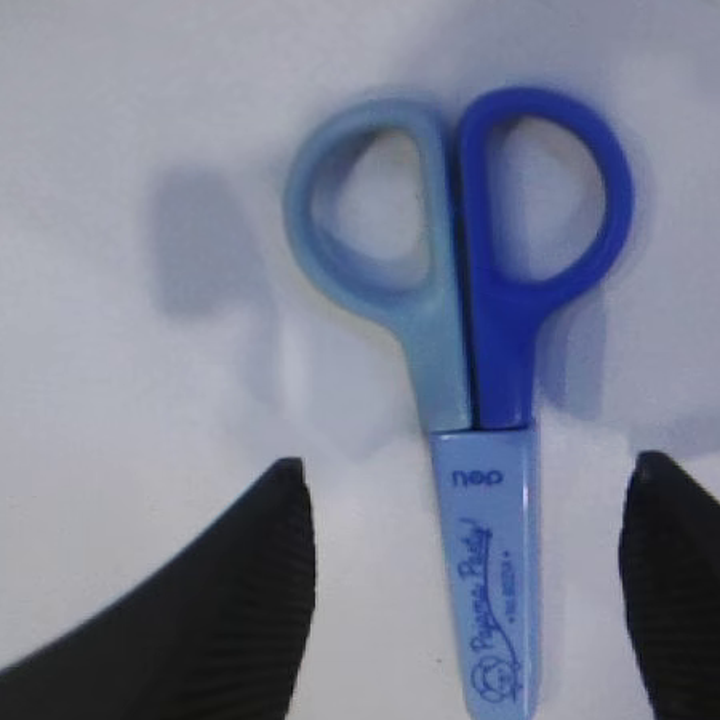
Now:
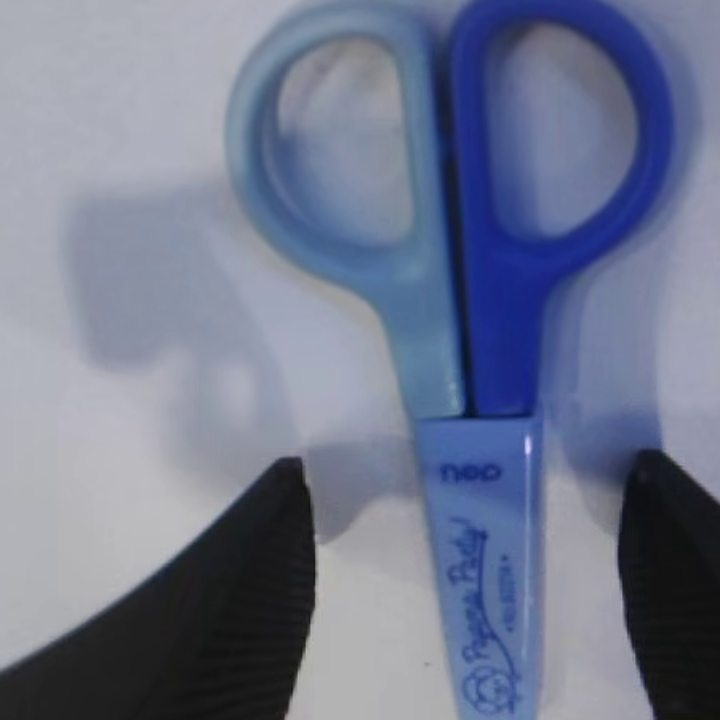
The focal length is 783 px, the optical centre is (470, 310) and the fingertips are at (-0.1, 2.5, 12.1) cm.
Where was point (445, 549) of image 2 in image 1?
[456, 546]
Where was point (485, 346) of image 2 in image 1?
[488, 369]
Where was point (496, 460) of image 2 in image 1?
[498, 467]
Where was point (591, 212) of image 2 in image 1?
[570, 261]
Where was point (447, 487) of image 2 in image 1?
[457, 490]
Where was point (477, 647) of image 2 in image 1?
[483, 637]
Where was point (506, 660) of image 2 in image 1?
[509, 649]
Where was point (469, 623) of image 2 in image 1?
[476, 615]
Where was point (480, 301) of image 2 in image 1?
[483, 332]
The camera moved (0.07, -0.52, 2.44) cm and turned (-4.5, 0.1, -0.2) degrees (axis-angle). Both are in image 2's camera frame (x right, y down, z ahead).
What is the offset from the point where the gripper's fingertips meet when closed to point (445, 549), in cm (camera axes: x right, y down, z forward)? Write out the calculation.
Same point in image 1: (456, 546)
Lens distortion: small
Without the rotation = (456, 546) rotated by (4.5, -0.1, 0.2) degrees = (454, 480)
Parallax in y = 480 - 549 = -69 px
Pixels from centre = 480 - 310 = 170 px
Depth = (focal length * move down - pixels from centre * move ahead) / parallax = (783 * (-0.52) - 170 * 2.44) / (-69) = (-407.16 - 414.8) / (-69) = -821.96 / (-69) = 11.9 cm
Right of the camera = (x - centre x) * depth / focal length = (445 - 470) * 11.9 / 783 = -0.4 cm
Down from the camera = (y - centre y) * depth / focal length = (549 - 310) * 11.9 / 783 = 3.6 cm
Offset = (right, down, depth) - fingertips = (-0.4, 3.6, 11.9) - (-0.1, 2.5, 12.1) = (-0.3, 1.1, -0.2) cm
If I closed now, would that point be between the fingertips? yes
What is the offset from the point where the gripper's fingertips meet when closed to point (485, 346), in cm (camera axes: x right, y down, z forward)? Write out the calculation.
Same point in image 1: (488, 369)
Lens distortion: small
Without the rotation = (488, 369) rotated by (4.5, -0.1, 0.2) degrees = (486, 307)
Parallax in y = 307 - 346 = -39 px
Pixels from centre = 307 - 310 = -3 px
Depth = (focal length * move down - pixels from centre * move ahead) / parallax = (783 * (-0.52) - (-3) * 2.44) / (-39) = (-407.16 - (-7.32)) / (-39) = -399.84 / (-39) = 10.3 cm
Right of the camera = (x - centre x) * depth / focal length = (485 - 470) * 10.3 / 783 = 0.2 cm
Down from the camera = (y - centre y) * depth / focal length = (346 - 310) * 10.3 / 783 = 0.5 cm
Offset = (right, down, depth) - fingertips = (0.2, 0.5, 10.3) - (-0.1, 2.5, 12.1) = (0.3, -2.0, -1.8) cm
If I closed now, would that point be between the fingertips? no
